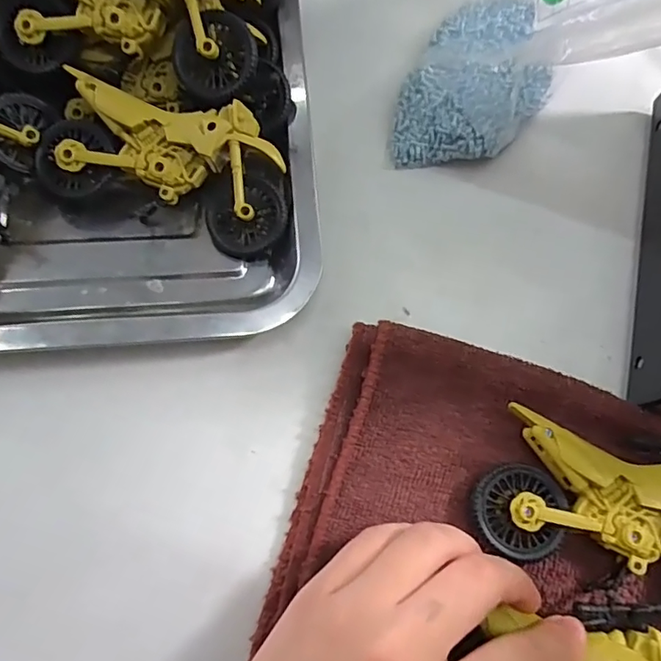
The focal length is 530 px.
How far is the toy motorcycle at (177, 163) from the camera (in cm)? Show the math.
Opposite edges: (42, 136), (287, 213)
Real size ≈ 12.2 cm
Size in pixels = √((287 − 42)² + (213 − 136)²) = 257 px
Depth = focal length × real size / size in pixels = 530 × 12.2 / 257 = 25.2 cm
